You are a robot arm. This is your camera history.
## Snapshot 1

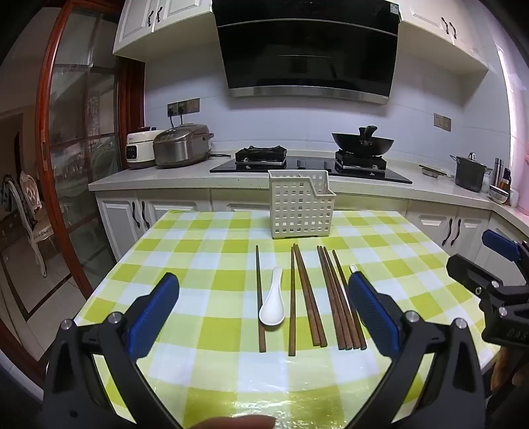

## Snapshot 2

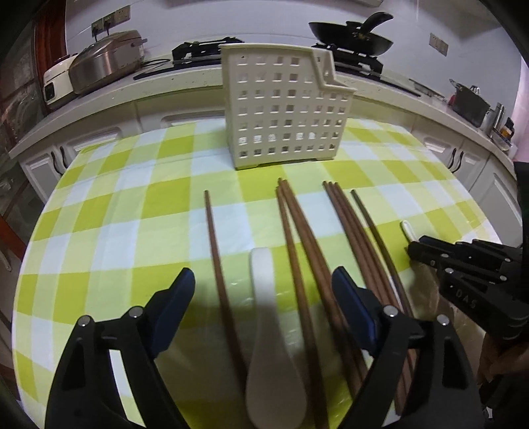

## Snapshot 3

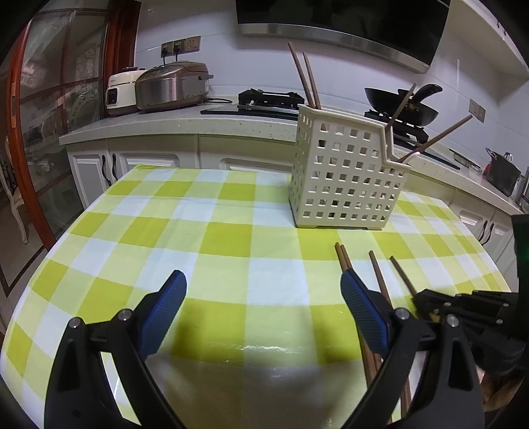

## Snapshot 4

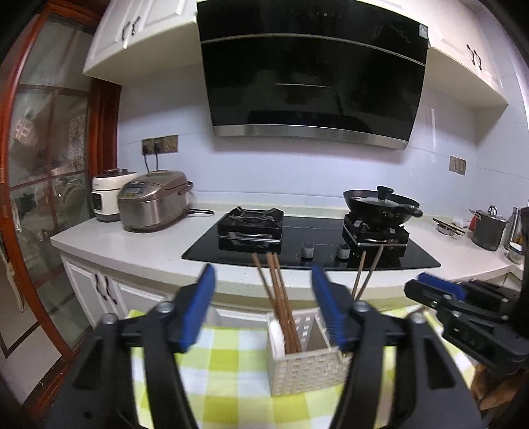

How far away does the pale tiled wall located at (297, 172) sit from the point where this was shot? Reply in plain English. The depth is 94.1 centimetres.
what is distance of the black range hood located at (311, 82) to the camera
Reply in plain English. The depth is 63.6 centimetres.
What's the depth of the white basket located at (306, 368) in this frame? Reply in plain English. Roughly 21.5 centimetres from the viewpoint.
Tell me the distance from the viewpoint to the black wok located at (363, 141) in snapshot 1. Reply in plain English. The camera is 71.5 centimetres from the black wok located at (363, 141) in snapshot 1.
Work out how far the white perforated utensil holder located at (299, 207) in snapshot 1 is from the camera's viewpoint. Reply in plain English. I'd say 44.8 centimetres.
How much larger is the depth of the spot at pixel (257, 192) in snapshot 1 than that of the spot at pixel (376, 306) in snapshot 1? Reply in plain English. by 62.1 centimetres
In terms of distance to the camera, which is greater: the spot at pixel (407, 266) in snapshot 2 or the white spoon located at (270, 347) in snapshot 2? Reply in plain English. The spot at pixel (407, 266) in snapshot 2 is further.
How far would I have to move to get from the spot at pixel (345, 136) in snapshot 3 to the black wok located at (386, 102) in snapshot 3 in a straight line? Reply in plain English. The distance is about 52.9 centimetres.
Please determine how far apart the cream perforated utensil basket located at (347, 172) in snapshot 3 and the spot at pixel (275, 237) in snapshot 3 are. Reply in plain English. roughly 11.5 centimetres
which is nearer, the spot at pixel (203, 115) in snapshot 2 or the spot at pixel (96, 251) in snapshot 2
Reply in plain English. Closer: the spot at pixel (96, 251) in snapshot 2
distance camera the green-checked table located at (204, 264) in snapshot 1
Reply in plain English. 38.7 centimetres from the camera.
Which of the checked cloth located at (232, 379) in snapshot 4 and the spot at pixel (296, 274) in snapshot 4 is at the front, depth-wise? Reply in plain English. I'd say the checked cloth located at (232, 379) in snapshot 4.
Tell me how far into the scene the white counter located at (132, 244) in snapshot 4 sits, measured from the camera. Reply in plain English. Close to 59.1 centimetres.
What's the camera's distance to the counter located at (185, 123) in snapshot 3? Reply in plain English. I'd say 42.9 centimetres.
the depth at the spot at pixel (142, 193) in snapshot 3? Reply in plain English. Estimated at 30.9 centimetres.
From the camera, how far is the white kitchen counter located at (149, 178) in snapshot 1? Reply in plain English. 75.1 centimetres or so.
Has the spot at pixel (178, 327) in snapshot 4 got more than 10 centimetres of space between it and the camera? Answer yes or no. no
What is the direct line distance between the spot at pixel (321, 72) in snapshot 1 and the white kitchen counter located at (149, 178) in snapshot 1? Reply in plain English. approx 97.2 centimetres
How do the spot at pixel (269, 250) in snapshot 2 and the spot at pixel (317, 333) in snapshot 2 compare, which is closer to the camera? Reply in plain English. I'd say the spot at pixel (317, 333) in snapshot 2.
